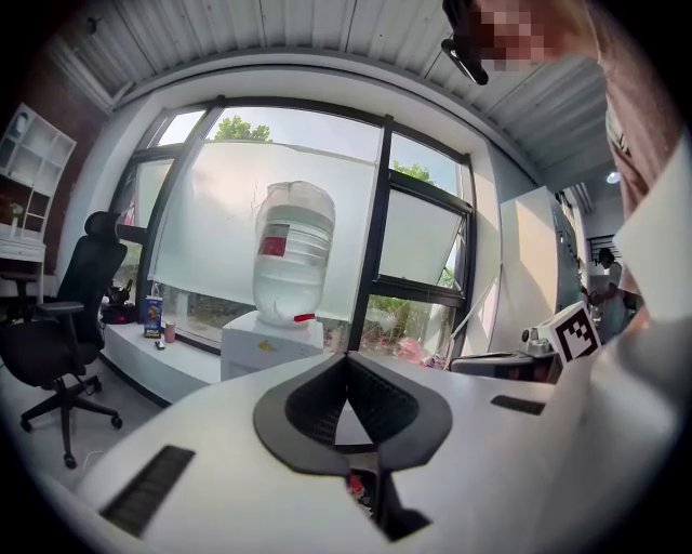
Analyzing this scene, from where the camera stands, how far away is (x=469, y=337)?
42.03 inches

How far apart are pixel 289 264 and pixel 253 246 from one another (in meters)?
0.722

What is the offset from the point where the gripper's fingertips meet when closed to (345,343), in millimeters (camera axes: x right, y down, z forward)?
(-4, 397, 901)

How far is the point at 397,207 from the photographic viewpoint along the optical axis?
1160 mm

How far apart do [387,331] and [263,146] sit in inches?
68.89

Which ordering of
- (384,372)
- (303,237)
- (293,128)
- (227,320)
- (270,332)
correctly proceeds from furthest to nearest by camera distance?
(293,128) > (227,320) > (303,237) > (270,332) > (384,372)

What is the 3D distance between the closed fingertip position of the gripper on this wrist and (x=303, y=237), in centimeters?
41.8

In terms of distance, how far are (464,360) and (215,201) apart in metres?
1.494

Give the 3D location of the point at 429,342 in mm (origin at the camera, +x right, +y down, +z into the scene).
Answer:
(747, 601, 1282)

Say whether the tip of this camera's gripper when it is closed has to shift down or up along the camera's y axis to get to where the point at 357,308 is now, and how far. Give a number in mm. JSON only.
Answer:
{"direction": "down", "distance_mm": 162}

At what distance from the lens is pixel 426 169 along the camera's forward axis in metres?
1.251

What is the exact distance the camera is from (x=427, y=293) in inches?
43.55

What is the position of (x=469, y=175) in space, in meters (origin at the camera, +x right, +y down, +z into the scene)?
(1.217, -0.961, 1.220)

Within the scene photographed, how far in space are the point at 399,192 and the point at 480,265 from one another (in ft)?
2.918

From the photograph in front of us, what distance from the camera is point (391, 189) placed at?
45.46 inches

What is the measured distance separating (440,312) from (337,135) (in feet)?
5.673

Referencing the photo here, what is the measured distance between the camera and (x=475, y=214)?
1.186 meters

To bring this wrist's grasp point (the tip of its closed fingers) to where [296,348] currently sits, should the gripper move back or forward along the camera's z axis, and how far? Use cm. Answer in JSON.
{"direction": "forward", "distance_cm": 30.3}

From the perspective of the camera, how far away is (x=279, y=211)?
45.7 centimetres

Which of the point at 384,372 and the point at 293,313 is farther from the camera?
the point at 293,313

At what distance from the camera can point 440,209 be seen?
1232 mm

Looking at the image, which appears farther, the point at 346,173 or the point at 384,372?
the point at 346,173

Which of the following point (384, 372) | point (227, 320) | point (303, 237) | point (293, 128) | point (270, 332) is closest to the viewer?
point (384, 372)

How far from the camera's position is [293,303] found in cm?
46.8

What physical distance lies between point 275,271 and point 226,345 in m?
0.260

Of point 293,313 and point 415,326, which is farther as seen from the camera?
point 415,326

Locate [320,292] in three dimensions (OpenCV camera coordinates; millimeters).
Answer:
(-83, 63, 552)
